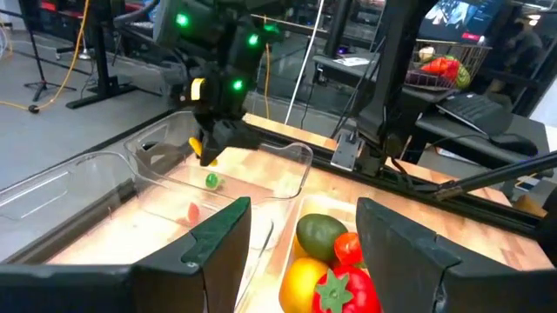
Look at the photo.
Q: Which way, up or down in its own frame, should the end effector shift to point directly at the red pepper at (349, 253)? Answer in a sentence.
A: In the tool frame, the vertical direction toward the red pepper at (349, 253) is down.
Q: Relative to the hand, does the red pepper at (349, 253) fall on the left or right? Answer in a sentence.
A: With respect to the fingers, the red pepper at (349, 253) is located on the right.
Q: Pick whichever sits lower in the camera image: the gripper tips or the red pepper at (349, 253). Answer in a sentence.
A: In the camera image, the red pepper at (349, 253) appears lower than the gripper tips.
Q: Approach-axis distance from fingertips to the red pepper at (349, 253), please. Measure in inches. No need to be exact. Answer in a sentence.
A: Depth-wise, along the approach, the red pepper at (349, 253) lies in front of the fingers by 5in.
